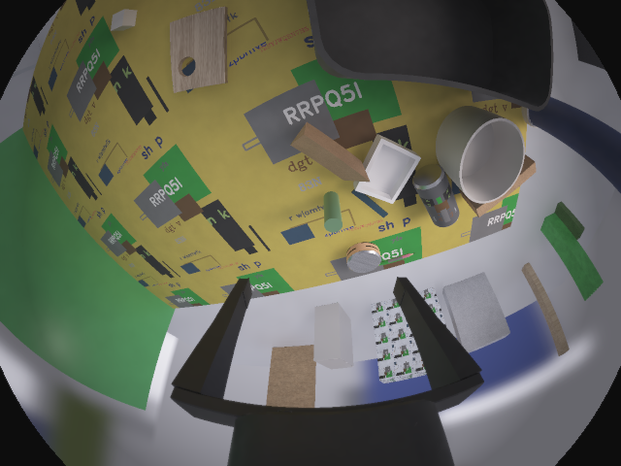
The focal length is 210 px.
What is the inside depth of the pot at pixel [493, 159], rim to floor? 89 millimeters.
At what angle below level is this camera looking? 48 deg.
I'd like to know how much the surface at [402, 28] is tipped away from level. 0 deg.
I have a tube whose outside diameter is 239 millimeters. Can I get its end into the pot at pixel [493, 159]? No.
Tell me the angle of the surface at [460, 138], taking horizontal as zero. 90 deg.
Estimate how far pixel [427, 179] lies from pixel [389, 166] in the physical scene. 73 millimeters.
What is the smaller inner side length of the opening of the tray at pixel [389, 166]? 69 millimeters.
